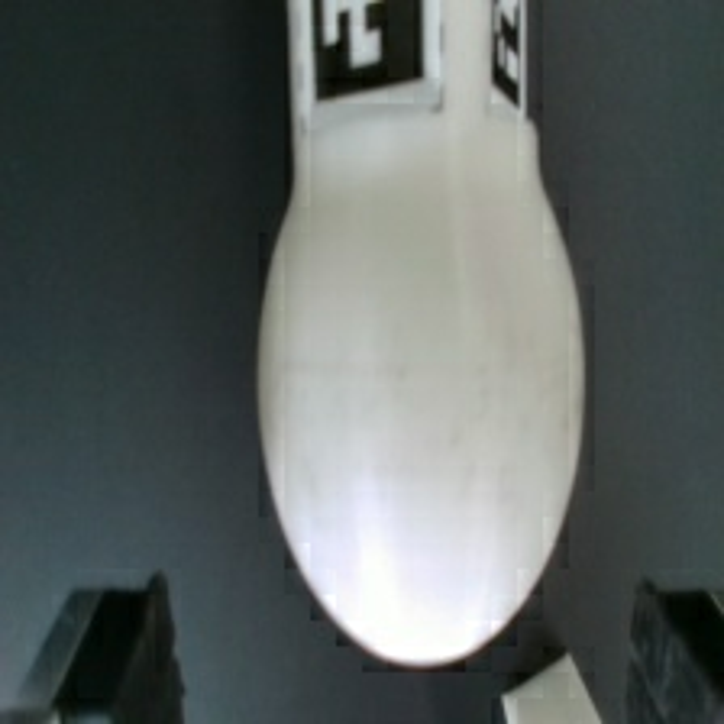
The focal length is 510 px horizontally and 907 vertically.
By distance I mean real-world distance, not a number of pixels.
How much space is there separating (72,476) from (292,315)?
82mm

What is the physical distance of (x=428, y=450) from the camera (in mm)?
73

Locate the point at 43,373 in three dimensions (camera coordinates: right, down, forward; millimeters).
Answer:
(-79, 2, 125)

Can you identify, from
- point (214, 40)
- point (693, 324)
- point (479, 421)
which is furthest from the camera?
point (693, 324)

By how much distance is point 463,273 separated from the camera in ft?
0.240

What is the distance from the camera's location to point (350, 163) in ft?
0.260

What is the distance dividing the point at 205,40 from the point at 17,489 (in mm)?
79

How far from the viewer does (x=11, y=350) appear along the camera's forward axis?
124 millimetres

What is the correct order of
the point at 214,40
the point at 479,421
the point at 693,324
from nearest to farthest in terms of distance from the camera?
the point at 479,421, the point at 214,40, the point at 693,324

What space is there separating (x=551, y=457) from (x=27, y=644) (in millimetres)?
135

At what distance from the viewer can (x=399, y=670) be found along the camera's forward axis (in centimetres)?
14.5

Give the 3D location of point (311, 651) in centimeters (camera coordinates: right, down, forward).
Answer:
(-1.5, 4.6, 14.2)

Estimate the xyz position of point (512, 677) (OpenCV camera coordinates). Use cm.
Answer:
(4.2, 5.2, 14.8)

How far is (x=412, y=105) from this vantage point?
0.254ft

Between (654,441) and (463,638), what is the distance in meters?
0.085

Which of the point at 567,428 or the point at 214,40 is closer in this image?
the point at 567,428

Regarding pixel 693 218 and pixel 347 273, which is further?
pixel 693 218

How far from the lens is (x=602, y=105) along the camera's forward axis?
126mm

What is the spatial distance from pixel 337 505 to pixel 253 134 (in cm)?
6.4

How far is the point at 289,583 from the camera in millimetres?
138

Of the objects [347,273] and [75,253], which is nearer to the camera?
[347,273]

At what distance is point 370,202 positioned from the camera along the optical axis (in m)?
0.076
